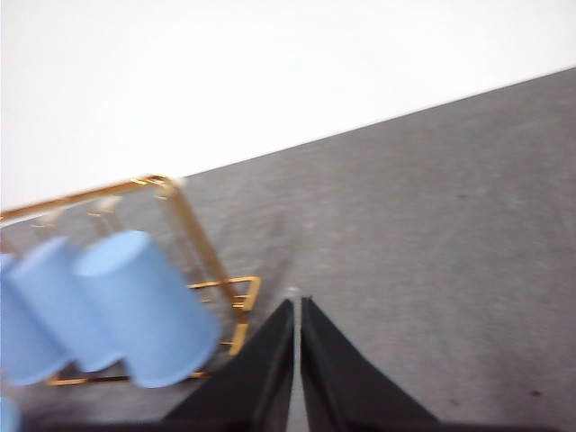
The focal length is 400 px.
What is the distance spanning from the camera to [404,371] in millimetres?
310

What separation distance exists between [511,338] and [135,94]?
2.315ft

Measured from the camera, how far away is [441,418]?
27.2 cm

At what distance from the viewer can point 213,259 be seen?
1.238 ft

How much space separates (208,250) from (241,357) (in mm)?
293

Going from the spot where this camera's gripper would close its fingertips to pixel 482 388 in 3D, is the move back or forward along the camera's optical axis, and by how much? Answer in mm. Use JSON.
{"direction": "forward", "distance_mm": 156}

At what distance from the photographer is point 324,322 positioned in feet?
0.345

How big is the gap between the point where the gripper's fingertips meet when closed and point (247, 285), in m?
0.345

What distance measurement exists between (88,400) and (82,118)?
0.573m

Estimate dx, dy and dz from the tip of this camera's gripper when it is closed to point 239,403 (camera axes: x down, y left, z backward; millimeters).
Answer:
(3, 11, 52)

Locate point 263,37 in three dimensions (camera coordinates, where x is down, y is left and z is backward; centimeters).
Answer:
(-28.7, 5.2, -65.8)

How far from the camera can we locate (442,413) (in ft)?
0.900

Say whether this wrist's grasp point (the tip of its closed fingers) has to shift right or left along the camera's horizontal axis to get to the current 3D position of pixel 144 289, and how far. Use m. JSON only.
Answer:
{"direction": "left", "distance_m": 0.113}

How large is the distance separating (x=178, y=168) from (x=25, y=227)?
0.393 m

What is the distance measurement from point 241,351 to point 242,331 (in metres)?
0.327

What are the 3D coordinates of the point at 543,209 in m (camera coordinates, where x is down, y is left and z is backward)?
(-0.005, -0.243, -0.399)

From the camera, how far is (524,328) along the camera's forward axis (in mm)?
304

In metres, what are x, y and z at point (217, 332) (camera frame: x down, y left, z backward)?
(0.103, 0.068, -0.356)

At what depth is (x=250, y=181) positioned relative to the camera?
691 mm

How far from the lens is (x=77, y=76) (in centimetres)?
73.9

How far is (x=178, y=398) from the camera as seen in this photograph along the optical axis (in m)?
0.364

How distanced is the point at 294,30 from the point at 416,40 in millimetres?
189

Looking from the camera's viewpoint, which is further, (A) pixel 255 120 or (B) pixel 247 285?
(A) pixel 255 120

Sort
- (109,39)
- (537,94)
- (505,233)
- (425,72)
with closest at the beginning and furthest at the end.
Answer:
(505,233)
(537,94)
(425,72)
(109,39)

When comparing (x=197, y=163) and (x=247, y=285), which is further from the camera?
(x=197, y=163)

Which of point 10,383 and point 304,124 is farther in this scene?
point 304,124

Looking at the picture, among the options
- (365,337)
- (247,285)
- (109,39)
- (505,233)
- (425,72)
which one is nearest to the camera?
(365,337)
